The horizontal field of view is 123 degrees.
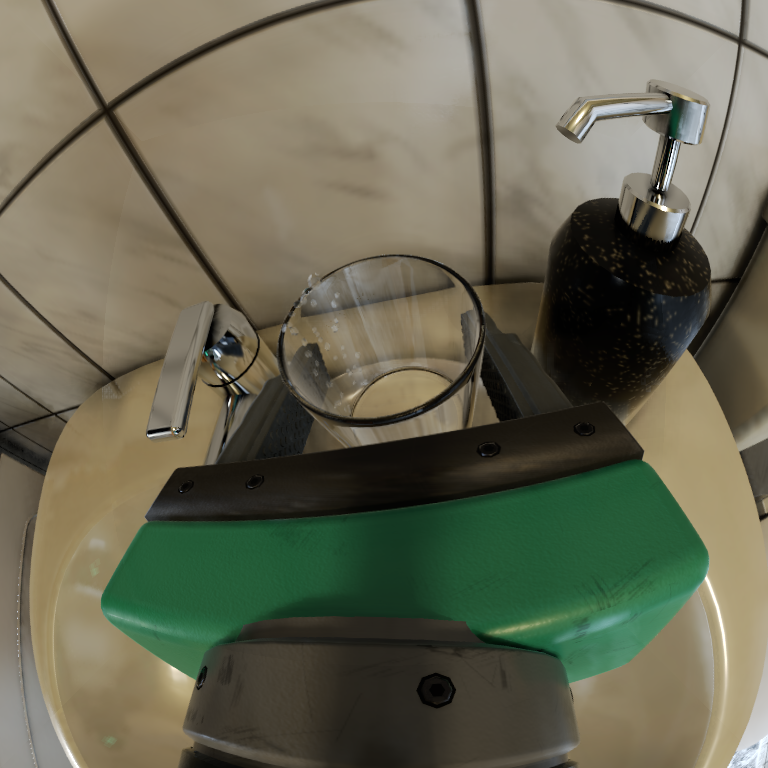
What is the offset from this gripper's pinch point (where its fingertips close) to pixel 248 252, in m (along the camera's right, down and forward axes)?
(-0.098, -0.072, 0.039)

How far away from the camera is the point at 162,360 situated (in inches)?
11.87

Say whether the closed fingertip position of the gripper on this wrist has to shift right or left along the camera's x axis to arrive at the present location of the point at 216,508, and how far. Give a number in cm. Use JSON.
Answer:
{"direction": "left", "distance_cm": 4.1}

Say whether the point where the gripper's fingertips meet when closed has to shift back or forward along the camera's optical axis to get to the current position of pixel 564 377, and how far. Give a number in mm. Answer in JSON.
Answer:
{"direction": "back", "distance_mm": 29}

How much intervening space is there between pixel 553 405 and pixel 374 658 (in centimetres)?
8.1

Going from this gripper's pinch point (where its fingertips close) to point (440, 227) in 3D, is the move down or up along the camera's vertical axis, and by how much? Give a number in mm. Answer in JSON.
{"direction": "up", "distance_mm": 86}

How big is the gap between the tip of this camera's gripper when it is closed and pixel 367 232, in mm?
91

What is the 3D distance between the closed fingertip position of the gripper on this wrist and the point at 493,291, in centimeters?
11.9

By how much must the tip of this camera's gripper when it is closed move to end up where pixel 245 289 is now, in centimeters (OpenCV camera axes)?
(-11.0, -5.3, 6.7)

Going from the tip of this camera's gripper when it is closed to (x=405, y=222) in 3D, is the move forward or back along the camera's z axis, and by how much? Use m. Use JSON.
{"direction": "forward", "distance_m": 0.032}

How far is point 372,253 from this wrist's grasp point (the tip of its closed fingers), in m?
0.090

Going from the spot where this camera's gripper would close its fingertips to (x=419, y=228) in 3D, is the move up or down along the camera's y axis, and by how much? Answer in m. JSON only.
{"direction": "up", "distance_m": 0.084}

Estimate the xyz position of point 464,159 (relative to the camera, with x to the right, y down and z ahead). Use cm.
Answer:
(4.7, -13.2, 17.9)

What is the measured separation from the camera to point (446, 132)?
0.164 metres

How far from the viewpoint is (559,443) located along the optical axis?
63mm

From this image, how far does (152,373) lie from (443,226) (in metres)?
0.289

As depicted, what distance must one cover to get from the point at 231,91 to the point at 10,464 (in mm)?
474

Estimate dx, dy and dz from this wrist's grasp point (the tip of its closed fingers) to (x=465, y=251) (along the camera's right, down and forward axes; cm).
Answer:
(5.4, -7.6, 5.6)

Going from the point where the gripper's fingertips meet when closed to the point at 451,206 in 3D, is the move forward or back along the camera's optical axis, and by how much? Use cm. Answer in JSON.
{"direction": "forward", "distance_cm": 2.3}

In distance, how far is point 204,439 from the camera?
0.243 metres
